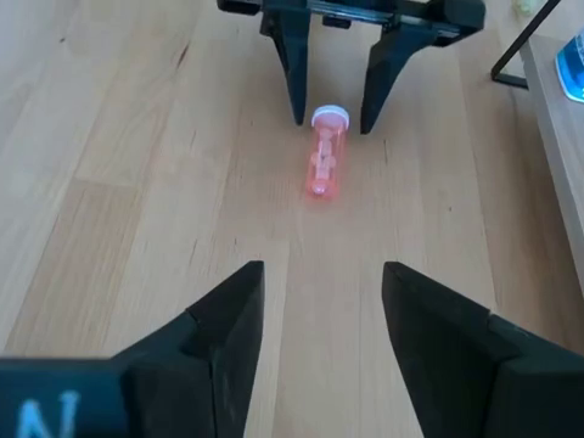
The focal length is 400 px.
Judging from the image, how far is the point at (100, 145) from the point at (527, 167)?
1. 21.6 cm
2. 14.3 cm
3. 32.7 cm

3. 32.7 cm

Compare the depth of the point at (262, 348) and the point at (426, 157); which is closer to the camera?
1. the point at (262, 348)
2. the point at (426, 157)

1. the point at (262, 348)

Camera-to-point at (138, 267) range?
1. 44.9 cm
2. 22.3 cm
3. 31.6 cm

2. 22.3 cm

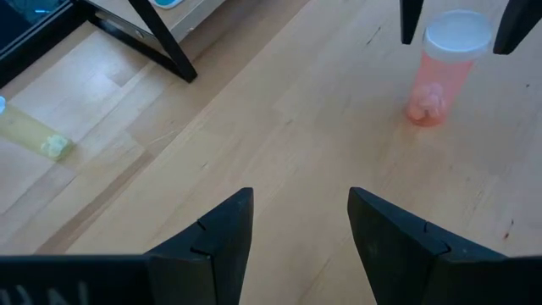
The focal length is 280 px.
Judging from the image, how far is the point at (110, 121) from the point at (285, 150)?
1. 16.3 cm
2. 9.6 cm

1. 16.3 cm

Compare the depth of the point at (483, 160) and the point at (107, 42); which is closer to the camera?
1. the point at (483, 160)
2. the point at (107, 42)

1. the point at (483, 160)

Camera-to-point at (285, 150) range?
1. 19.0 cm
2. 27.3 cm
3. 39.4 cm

1. 19.0 cm

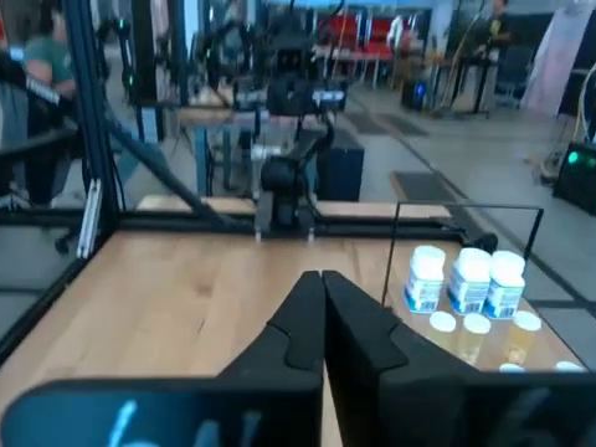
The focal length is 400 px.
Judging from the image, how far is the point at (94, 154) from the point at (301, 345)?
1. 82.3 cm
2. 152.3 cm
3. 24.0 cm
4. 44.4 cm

1. 82.3 cm

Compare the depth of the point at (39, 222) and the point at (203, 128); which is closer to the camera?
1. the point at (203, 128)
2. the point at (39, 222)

2. the point at (39, 222)

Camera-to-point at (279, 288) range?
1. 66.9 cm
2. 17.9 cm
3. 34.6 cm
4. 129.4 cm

1. 66.9 cm

